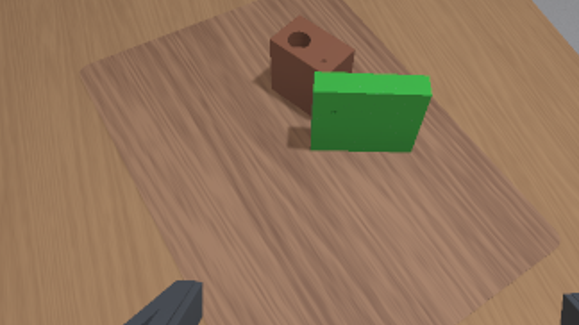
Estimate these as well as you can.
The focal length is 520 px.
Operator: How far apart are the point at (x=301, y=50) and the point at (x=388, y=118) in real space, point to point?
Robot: 11 centimeters.
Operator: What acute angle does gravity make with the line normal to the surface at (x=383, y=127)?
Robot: 90°.
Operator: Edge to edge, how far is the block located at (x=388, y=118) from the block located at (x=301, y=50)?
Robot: 1 centimeter.
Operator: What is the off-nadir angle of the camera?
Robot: 30°.
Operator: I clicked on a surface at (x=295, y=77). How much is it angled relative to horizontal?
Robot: 90°.
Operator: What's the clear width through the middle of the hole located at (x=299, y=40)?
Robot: 2 centimeters.
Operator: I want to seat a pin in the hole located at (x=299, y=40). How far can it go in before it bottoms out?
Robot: 2 centimeters.
